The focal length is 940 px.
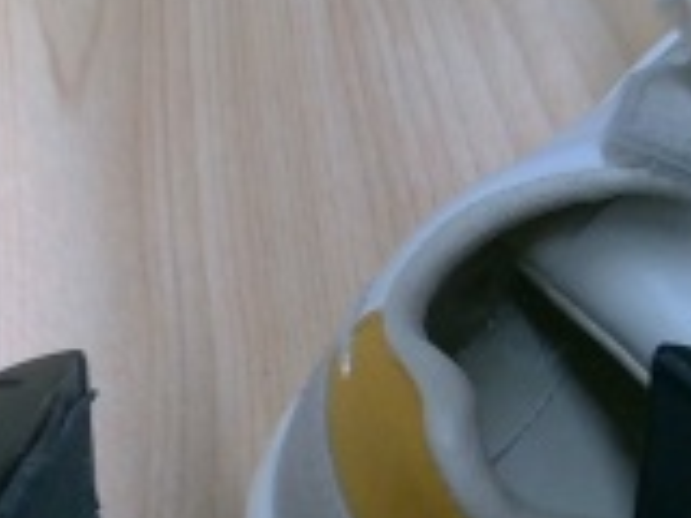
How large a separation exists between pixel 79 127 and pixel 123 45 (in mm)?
19

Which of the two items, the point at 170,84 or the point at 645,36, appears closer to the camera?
the point at 170,84

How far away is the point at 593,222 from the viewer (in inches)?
3.80

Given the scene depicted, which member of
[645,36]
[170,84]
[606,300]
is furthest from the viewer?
[645,36]

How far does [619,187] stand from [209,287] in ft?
0.270

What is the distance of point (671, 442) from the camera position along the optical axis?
0.285 feet

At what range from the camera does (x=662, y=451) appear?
0.088 meters

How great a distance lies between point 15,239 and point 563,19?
0.114 metres

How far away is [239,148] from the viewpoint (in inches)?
6.72

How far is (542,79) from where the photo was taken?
7.36 inches

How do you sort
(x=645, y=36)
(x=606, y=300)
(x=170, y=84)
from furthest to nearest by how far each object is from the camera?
(x=645, y=36)
(x=170, y=84)
(x=606, y=300)

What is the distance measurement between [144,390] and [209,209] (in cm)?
3.5

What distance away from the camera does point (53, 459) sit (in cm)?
7.7

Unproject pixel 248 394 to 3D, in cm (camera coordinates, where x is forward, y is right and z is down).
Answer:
(15.3, -1.6, 2.3)

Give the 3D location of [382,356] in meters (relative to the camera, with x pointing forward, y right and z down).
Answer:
(0.088, 0.003, 0.009)

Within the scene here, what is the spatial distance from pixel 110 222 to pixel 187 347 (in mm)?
26

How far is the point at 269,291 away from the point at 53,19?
0.217ft

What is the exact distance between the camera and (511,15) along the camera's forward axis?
0.630 ft

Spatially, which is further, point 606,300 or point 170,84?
point 170,84

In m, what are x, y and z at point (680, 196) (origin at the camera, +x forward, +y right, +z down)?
(0.106, 0.037, -0.007)

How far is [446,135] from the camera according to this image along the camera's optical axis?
17.9cm

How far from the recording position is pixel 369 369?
0.089 meters
